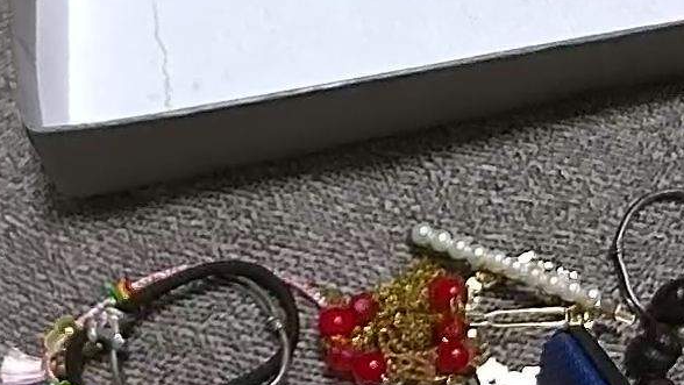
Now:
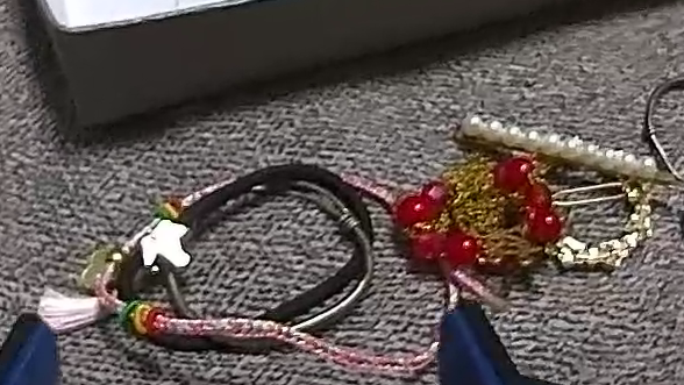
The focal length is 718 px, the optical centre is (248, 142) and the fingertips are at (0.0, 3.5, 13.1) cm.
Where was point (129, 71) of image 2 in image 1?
[102, 159]
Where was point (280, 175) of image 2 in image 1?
[225, 268]
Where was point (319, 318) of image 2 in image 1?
out of view
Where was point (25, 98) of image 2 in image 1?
[25, 162]
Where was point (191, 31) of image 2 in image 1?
[151, 133]
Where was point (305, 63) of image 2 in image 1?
[278, 153]
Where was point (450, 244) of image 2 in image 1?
[359, 361]
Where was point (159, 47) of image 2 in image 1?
[123, 144]
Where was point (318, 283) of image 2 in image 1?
[239, 375]
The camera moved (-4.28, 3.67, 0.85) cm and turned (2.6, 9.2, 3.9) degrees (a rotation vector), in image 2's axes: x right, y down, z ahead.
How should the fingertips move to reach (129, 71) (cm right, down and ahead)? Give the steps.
Match in image 1: (102, 159)
Lens distortion: small
Corrected for the turn = (102, 159) rotated by (-2.6, -9.2, -3.9) degrees = (-21, 208)
Shift in x = -21 - 129 = -150 px
Pixels from centre = -21 - 248 = -269 px
Depth = (focal length · move right - pixels from centre · move ahead) / shift = (718 · (-4.28) - (-269) · 0.85) / (-150) = (-3073.04 - (-228.65)) / (-150) = -2844.39 / (-150) = 19.0 cm
Right of the camera = (x - centre x) · depth / focal length = (129 - 248) · 19.0 / 718 = -3.1 cm
Down from the camera = (y - centre y) · depth / focal length = (71 - 142) · 19.0 / 718 = -1.9 cm
Offset = (right, down, depth) - fingertips = (-3.1, -1.9, 19.0) - (0.0, 3.5, 13.1) = (-3.1, -5.4, 5.9) cm
If I closed now, would that point be between the fingertips? no
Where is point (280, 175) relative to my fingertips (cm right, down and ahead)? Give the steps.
Match in image 1: (225, 268)
Lens distortion: small
Corrected for the turn = (225, 268) rotated by (-2.6, -9.2, -3.9) degrees = (117, 310)
Shift in x = 117 - 280 = -163 px
Pixels from centre = 117 - 248 = -131 px
Depth = (focal length · move right - pixels from centre · move ahead) / shift = (718 · (-4.28) - (-131) · 0.85) / (-163) = (-3073.04 - (-111.35)) / (-163) = -2961.69 / (-163) = 18.2 cm
Right of the camera = (x - centre x) · depth / focal length = (280 - 248) · 18.2 / 718 = 0.8 cm
Down from the camera = (y - centre y) · depth / focal length = (175 - 142) · 18.2 / 718 = 0.8 cm
Offset = (right, down, depth) - fingertips = (0.8, 0.8, 18.2) - (0.0, 3.5, 13.1) = (0.8, -2.7, 5.1) cm
If I closed now, would that point be between the fingertips? no
